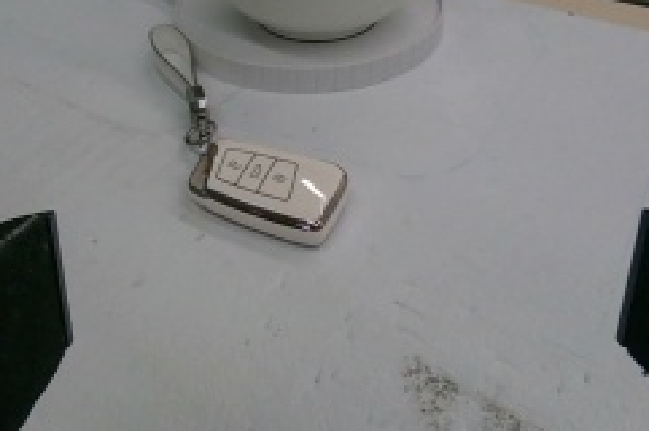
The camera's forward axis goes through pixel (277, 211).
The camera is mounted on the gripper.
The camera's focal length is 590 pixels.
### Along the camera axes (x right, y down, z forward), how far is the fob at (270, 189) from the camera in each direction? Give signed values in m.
(-0.003, -0.009, 0.235)

